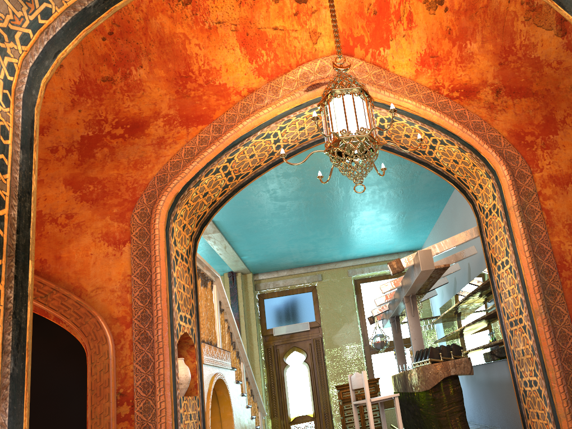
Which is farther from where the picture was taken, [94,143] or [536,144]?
[94,143]

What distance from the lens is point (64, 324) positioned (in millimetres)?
4938

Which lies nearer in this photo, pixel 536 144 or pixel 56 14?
pixel 56 14

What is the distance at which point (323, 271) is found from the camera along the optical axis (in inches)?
502

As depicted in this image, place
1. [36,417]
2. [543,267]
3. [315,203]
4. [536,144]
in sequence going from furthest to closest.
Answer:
[315,203] > [36,417] > [536,144] > [543,267]

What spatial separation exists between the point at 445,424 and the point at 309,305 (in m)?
7.22

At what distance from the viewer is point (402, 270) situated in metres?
5.97

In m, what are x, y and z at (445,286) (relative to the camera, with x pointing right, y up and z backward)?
(3.58, -1.62, -10.29)

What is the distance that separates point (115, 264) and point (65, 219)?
0.69 meters

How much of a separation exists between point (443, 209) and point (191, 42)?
6.25 metres

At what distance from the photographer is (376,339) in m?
8.97

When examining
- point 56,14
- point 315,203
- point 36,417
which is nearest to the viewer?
point 56,14

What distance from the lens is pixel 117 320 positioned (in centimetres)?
490

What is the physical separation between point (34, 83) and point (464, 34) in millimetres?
4255

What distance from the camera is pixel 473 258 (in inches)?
317

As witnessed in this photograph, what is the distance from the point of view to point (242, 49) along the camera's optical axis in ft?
18.1

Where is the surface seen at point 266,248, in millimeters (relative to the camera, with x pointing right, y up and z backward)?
(-399, -759, -10967)

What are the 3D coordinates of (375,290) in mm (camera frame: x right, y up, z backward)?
(2373, -2027, -12548)

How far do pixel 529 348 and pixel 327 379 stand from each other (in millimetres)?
7964

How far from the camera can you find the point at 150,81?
5.65 meters

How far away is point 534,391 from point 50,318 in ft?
15.9

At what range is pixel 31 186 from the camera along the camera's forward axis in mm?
3043
